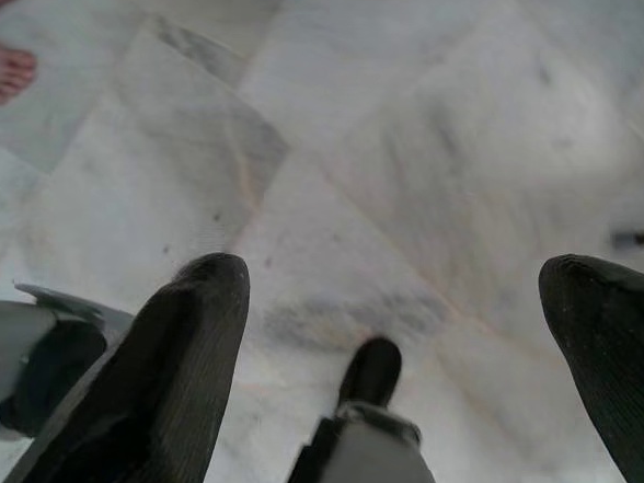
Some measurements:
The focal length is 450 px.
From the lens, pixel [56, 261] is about 0.727 m away.
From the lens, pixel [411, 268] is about 0.655 m away.
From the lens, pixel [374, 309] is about 0.657 m away.
